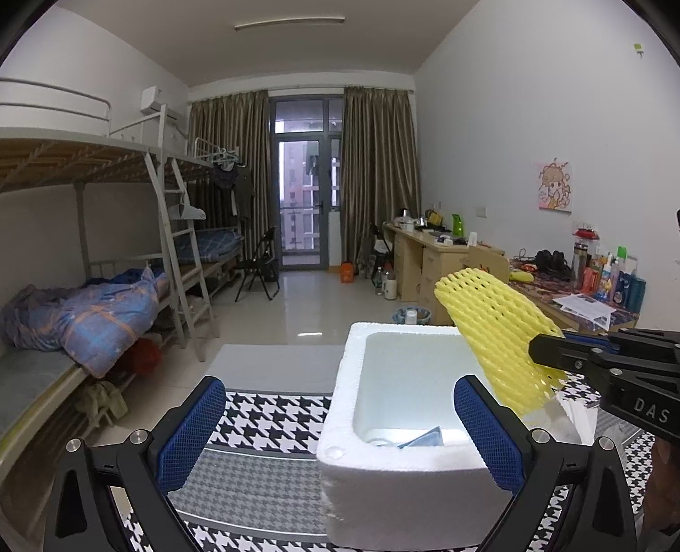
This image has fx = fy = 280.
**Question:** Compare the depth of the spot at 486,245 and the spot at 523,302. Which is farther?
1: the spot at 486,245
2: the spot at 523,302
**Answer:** 1

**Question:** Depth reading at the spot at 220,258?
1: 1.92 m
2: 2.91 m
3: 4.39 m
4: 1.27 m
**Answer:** 2

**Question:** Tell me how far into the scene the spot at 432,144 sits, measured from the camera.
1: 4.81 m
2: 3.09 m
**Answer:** 2

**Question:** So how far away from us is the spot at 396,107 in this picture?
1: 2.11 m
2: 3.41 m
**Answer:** 2

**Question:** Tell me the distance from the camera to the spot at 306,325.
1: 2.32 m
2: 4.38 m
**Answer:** 1

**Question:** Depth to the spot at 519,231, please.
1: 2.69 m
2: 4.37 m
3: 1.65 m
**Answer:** 3

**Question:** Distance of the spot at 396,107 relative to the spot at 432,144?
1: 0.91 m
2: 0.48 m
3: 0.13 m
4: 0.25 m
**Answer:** 1

